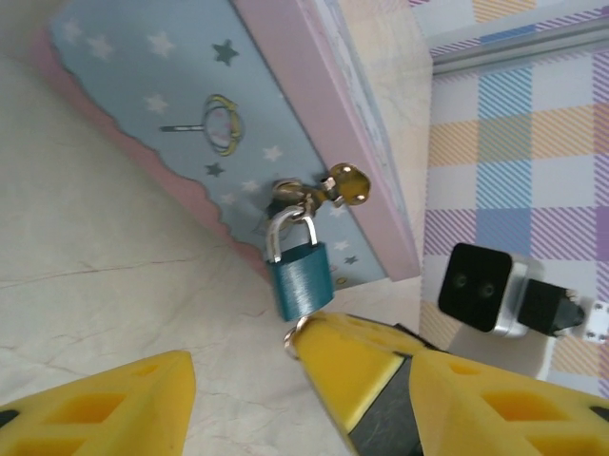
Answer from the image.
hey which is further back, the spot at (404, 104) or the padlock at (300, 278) The spot at (404, 104).
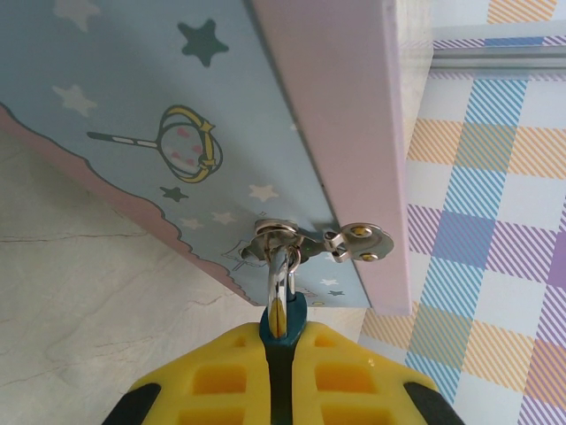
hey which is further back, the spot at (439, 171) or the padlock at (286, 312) The spot at (439, 171).
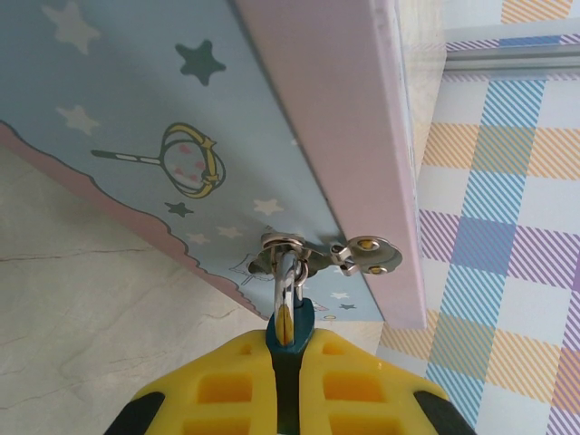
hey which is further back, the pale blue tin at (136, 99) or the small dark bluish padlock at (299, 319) The small dark bluish padlock.
